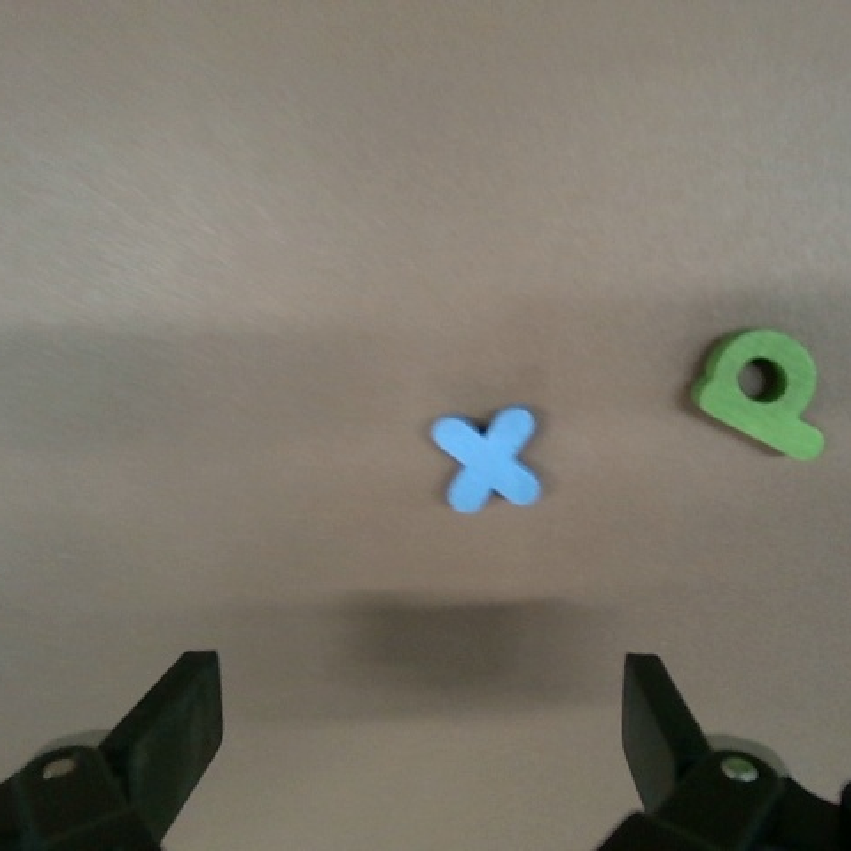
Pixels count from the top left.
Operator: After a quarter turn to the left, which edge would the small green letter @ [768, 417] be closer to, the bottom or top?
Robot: top
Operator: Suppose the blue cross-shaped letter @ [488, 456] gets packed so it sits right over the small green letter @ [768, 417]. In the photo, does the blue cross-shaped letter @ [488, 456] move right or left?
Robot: right
